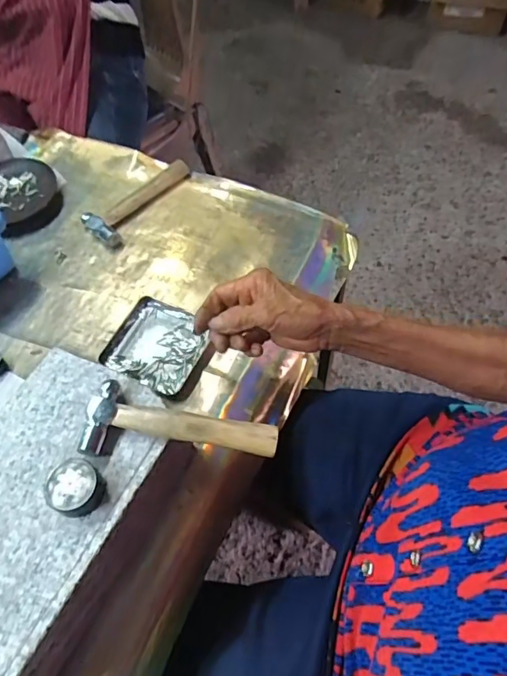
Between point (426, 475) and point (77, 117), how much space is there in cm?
80.2

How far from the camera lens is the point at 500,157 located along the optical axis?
1451 millimetres

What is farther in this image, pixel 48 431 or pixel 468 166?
pixel 468 166

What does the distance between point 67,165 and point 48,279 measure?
0.210 m

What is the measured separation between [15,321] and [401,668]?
0.498m

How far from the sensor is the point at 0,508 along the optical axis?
0.377 meters

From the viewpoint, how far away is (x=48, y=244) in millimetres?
636

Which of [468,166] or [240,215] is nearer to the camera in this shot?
[240,215]

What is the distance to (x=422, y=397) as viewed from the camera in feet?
1.784

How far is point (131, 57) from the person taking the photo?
0.939m

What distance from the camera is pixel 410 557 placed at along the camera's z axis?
32.9cm

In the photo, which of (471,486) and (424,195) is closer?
(471,486)

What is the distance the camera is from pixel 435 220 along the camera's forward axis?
1.339 metres

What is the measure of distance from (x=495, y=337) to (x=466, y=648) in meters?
0.255

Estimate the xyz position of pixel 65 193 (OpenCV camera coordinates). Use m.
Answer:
(-0.258, -0.198, 0.689)

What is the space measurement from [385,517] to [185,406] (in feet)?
0.717

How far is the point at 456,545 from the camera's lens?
285 millimetres

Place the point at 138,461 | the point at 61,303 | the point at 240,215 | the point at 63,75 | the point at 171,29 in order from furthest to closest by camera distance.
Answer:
the point at 171,29, the point at 63,75, the point at 240,215, the point at 61,303, the point at 138,461

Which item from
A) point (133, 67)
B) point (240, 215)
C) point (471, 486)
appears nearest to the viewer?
point (471, 486)

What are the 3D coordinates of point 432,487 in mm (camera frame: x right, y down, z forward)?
(122, 101, 338)

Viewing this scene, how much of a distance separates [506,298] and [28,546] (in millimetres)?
1161

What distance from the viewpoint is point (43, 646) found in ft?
1.113

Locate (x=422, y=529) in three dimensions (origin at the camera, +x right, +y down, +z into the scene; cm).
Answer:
(11.3, 12.7, 33.1)
